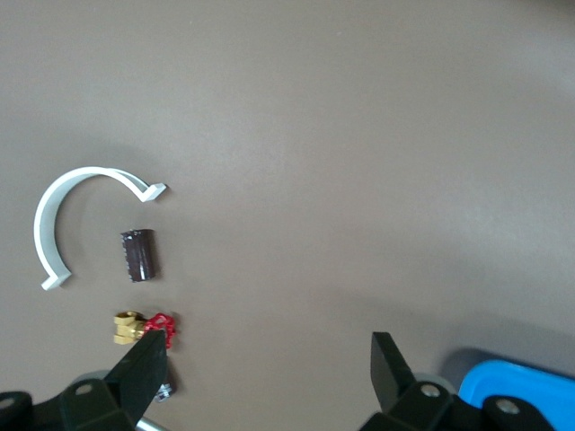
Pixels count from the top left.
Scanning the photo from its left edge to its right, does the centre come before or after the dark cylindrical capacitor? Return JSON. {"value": "after"}
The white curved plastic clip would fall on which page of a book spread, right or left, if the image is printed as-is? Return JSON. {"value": "left"}
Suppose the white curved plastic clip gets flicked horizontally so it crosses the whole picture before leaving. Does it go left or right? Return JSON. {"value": "right"}
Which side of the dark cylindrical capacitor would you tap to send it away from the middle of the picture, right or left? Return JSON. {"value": "right"}
